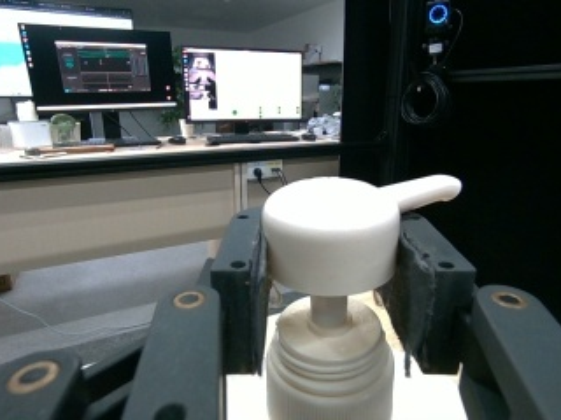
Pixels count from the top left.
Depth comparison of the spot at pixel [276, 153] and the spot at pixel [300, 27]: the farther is the spot at pixel [300, 27].
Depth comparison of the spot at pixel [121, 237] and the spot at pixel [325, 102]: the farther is the spot at pixel [325, 102].
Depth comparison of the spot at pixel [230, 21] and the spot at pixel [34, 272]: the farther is the spot at pixel [230, 21].
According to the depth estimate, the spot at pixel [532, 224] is 1.1 meters from the camera.
